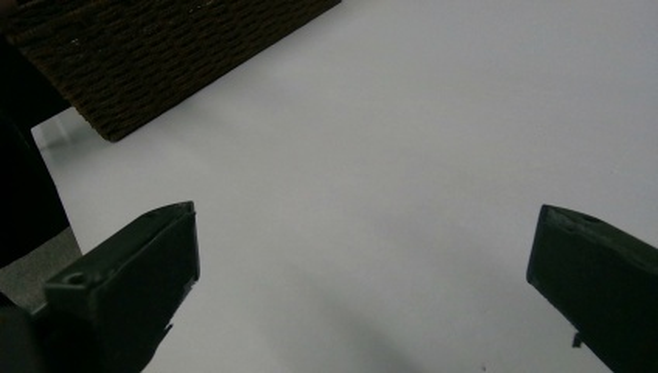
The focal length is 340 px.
pixel 207,266 depth value: 22.5 cm
pixel 249,294 to pixel 404,205 straight line: 10.9 cm
pixel 404,205 z distance from camera: 21.4 cm
camera depth of pixel 241,227: 24.0 cm
estimated 3D distance, pixel 241,227 to pixel 641,226: 22.9 cm
